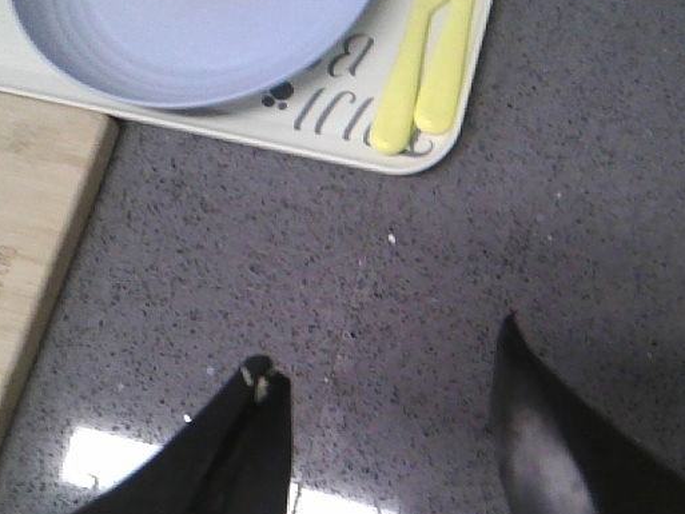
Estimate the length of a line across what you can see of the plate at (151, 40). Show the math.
True size ≈ 19.5 cm
Edge pixels: (16, 12), (361, 12)
Size in the image = 361 − 16 = 345 px
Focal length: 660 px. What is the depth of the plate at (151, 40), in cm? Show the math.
Depth = focal length × true size ÷ size in the image = 660 × 19.5 ÷ 345 = 37.3 cm
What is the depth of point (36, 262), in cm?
34.8
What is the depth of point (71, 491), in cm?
32.9
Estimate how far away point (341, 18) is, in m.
0.385
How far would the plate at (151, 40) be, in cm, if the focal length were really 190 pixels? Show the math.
Depth = focal length × true size ÷ size in the image = 190 × 19.5 ÷ 345 = 10.7 cm
